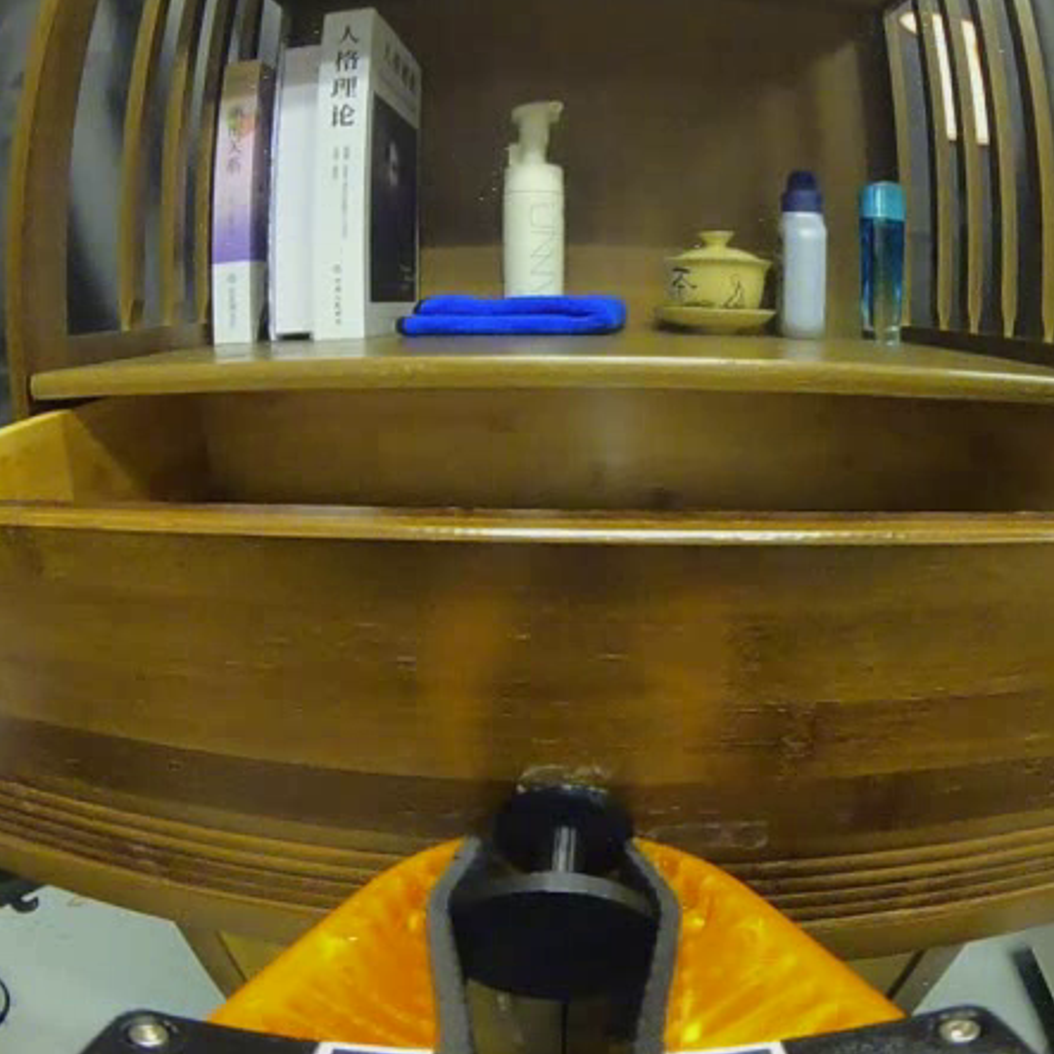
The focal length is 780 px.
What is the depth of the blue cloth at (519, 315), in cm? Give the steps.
True size ≈ 14.3 cm
Edge pixels: (408, 315), (624, 315)
Apparent size = 624 - 408 = 216 px
Distance from the camera = focal length × true size / apparent size = 780 × 14.3 / 216 = 51.6 cm
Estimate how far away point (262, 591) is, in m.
0.136
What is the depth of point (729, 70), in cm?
54.8
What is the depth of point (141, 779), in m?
0.155
